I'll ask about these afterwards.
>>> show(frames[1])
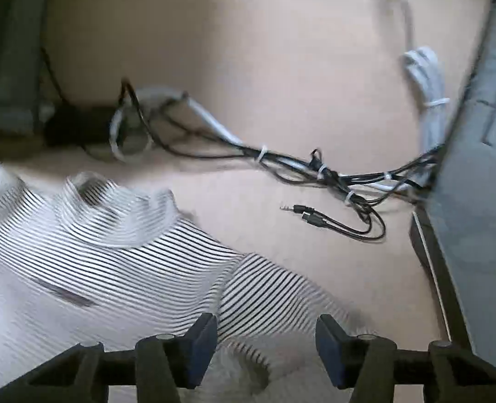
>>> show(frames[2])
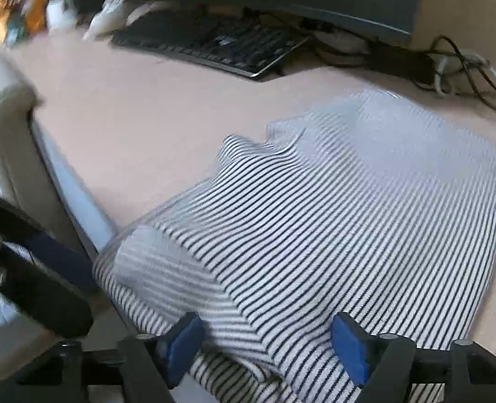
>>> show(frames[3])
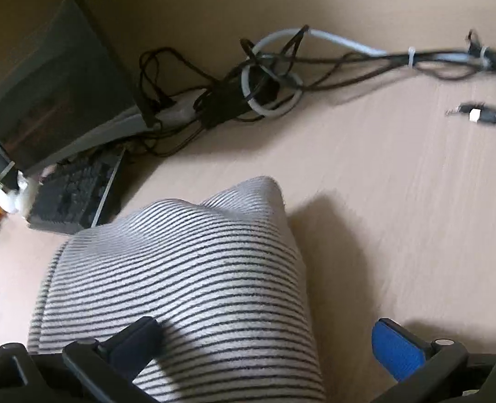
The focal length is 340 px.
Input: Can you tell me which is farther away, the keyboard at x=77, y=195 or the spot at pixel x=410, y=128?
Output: Checking the keyboard at x=77, y=195 against the spot at pixel x=410, y=128, the farther from the camera turns out to be the keyboard at x=77, y=195.
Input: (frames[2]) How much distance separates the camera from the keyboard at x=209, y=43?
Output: The distance from the camera to the keyboard at x=209, y=43 is 508 mm.
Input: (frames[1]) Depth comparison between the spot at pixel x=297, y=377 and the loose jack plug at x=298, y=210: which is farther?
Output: From the camera's viewpoint, the farther of the spot at pixel x=297, y=377 and the loose jack plug at x=298, y=210 is the loose jack plug at x=298, y=210.
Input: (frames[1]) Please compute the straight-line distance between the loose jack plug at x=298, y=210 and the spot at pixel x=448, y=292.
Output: The segment joining the loose jack plug at x=298, y=210 and the spot at pixel x=448, y=292 has a length of 174 mm.
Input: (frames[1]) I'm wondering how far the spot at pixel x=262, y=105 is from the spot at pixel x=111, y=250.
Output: The spot at pixel x=262, y=105 lies at a distance from the spot at pixel x=111, y=250 of about 247 mm.
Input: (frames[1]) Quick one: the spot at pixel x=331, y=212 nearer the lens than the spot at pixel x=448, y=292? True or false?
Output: false
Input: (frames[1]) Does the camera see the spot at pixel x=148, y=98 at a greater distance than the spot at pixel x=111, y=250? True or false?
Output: true
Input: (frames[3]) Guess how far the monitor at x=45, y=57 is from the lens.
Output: From the lens, the monitor at x=45, y=57 is about 337 mm away.
